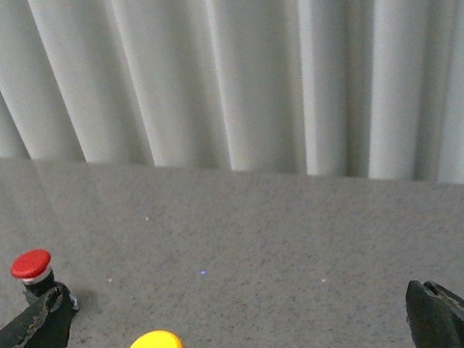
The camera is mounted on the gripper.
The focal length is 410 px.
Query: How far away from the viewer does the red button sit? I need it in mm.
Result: 394 mm.
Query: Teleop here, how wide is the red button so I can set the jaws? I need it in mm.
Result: 39 mm.
